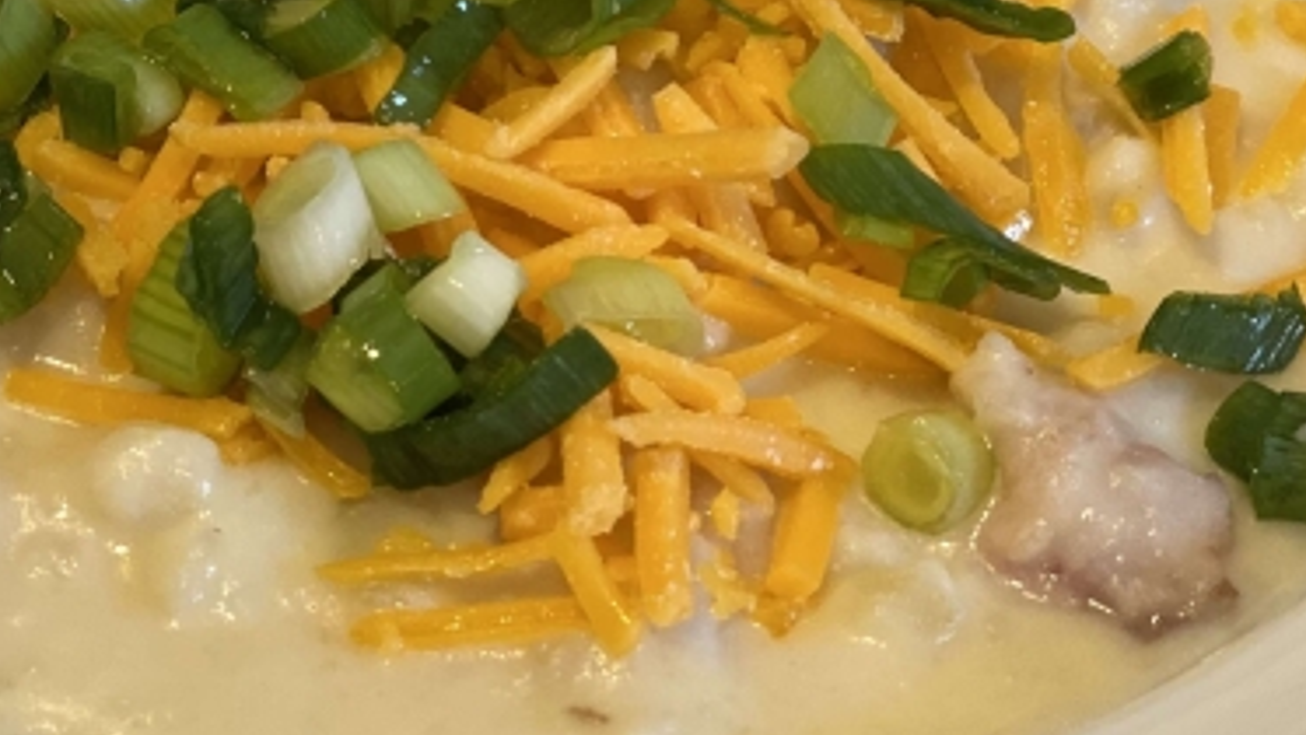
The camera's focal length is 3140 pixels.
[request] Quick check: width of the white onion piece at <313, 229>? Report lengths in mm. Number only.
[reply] 11
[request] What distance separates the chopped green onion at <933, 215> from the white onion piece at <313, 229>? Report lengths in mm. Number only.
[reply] 55
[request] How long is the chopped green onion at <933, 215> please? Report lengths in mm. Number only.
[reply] 29
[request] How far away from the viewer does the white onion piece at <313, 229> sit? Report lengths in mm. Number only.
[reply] 271
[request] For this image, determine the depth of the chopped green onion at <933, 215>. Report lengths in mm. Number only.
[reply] 280
